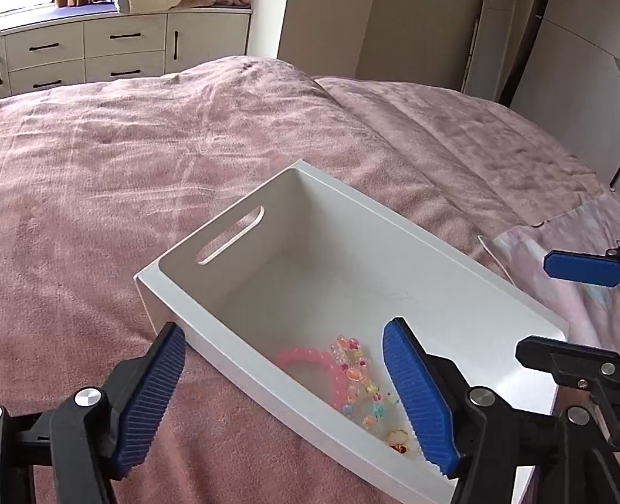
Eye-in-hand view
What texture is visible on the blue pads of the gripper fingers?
Fine parallel ridges
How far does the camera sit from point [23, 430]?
Around 6.0 cm.
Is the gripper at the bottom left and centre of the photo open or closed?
The gripper is open.
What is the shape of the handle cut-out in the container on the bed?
An elongated slot with rounded ends
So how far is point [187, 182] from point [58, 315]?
Around 22.3 cm.
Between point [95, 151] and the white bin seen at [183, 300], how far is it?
Around 33.8 cm.
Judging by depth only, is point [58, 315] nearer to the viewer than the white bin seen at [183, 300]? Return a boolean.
False
